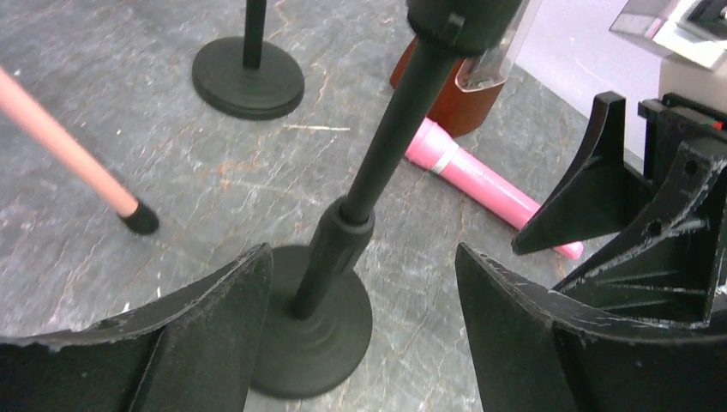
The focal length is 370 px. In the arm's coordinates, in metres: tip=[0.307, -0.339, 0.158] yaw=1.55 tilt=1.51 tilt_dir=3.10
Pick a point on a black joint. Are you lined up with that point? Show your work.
Black joint: pixel (142, 221)
Where the gripper would land, going straight down: (364, 253)
Gap right in the picture ~ -0.125 m
Gap up in the picture ~ 0.069 m
Picture right, in the arm's axes = (cos(yaw), sin(yaw)) = (cos(1.55), sin(1.55)) = (0.021, 1.000)
Picture up, in the arm's axes = (-sin(yaw), cos(yaw)) = (-1.000, 0.021)
Move = gap right * picture right + gap up * picture up = -0.125 * (0.021, 1.000) + 0.069 * (-1.000, 0.021) = (-0.072, -0.124) m
Goal = tip + move = (0.307, -0.339) + (-0.072, -0.124) = (0.235, -0.463) m
Length of the move = sqrt((-0.072)**2 + (-0.124)**2) = 0.143 m
Lined up (within 0.02 m)? 0.143 >= 0.02, so no
